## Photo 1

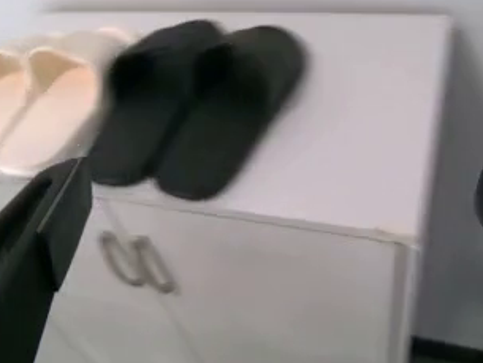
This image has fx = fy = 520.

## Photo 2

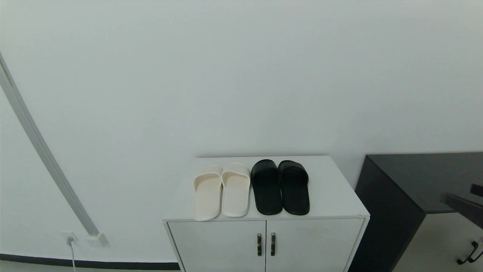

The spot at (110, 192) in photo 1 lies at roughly 43.7 cm from the camera.
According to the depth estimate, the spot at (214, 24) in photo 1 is 53.3 cm from the camera.
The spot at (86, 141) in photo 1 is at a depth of 47.4 cm.
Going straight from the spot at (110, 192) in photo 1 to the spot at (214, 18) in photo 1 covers 23.3 cm.
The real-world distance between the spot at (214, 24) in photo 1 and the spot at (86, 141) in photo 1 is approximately 17.7 cm.
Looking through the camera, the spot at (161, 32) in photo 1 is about 52.6 cm away.
